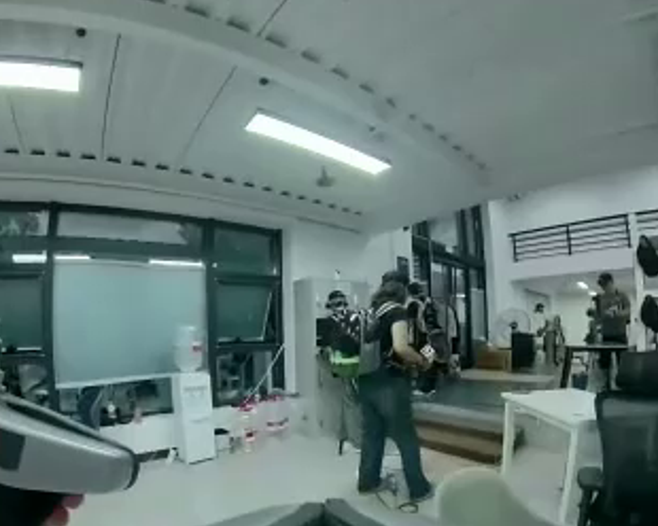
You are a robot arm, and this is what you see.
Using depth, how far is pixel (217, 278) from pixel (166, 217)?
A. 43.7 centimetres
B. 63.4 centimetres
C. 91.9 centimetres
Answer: C
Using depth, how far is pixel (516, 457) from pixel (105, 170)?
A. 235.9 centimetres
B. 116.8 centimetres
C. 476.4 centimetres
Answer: C
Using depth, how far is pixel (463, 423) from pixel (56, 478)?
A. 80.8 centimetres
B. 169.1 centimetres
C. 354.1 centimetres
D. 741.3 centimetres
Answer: C
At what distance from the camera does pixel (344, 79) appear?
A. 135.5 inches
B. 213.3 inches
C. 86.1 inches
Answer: C
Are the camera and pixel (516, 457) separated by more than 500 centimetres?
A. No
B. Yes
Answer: A
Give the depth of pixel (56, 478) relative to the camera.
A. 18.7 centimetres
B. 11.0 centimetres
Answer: B
